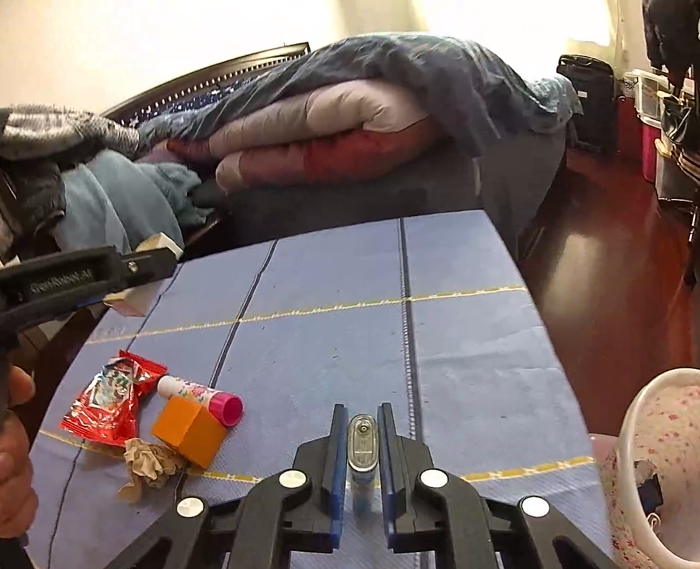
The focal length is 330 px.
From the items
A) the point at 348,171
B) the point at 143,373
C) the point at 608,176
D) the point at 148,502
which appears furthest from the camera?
the point at 608,176

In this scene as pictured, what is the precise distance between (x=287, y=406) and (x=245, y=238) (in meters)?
0.690

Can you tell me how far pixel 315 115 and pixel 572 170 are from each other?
6.113 feet

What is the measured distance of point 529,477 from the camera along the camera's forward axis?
13.9 centimetres

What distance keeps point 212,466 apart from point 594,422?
0.780 m

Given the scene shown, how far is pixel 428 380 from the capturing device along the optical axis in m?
0.210

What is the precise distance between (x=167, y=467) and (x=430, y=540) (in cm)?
19.1

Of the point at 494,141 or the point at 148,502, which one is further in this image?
the point at 494,141

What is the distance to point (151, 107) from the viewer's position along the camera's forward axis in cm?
165.5

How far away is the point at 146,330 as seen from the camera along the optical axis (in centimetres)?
35.4

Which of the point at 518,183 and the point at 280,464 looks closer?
the point at 280,464

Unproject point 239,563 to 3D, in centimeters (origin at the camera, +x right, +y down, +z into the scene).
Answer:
(-2.1, 4.8, 4.1)

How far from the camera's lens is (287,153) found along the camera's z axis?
0.579 m

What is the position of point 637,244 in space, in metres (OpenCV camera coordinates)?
(1.189, -0.219, 0.995)

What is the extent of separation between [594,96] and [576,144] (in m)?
0.427

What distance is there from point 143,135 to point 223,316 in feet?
4.233

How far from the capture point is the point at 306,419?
208 mm

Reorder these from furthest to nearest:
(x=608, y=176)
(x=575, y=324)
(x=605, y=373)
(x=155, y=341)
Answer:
(x=608, y=176), (x=575, y=324), (x=605, y=373), (x=155, y=341)

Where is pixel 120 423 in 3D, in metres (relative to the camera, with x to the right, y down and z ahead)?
(-0.206, 0.114, 0.222)

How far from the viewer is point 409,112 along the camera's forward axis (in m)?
0.406

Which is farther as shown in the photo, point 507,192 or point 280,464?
point 507,192

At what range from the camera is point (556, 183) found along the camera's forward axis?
1501 millimetres

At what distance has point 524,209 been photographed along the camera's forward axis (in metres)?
0.865
